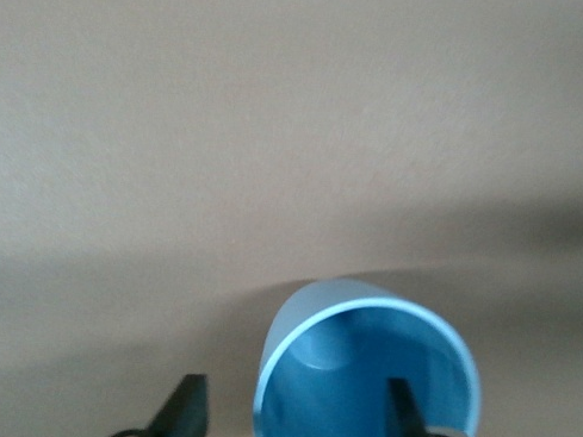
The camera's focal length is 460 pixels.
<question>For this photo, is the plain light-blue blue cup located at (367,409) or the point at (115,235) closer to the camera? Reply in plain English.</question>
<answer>It looks like the plain light-blue blue cup located at (367,409) is nearer.</answer>
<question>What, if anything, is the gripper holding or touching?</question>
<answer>Possibly the cup's rim; it's unclear</answer>
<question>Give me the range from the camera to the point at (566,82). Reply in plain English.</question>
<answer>I'd estimate 25.1 centimeters.</answer>
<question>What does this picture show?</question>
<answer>A plain blue cup sits on a pale, smooth surface, with dark gripper fingertips showing at the bottom edge of the view.</answer>
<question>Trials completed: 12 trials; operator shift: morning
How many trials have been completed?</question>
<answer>12 trials have been completed.</answer>
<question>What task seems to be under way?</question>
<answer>The gripper seems to be picking up or placing a cup.</answer>
